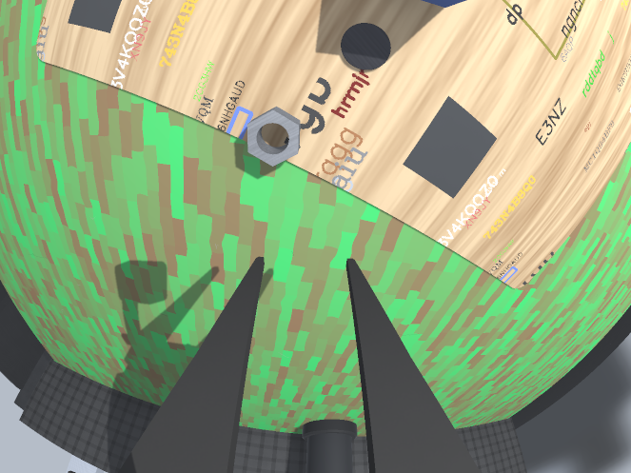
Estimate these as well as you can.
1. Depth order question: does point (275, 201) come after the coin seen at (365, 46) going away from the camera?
yep
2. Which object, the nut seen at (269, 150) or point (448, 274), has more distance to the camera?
point (448, 274)
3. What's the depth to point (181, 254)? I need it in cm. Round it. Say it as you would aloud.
nineteen centimetres
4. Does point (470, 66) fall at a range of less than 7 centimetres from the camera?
nope
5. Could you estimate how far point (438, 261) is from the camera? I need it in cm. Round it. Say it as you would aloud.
twenty centimetres
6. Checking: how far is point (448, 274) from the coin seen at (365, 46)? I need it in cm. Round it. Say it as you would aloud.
seventeen centimetres
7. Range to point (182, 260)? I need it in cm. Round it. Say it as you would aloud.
twenty centimetres
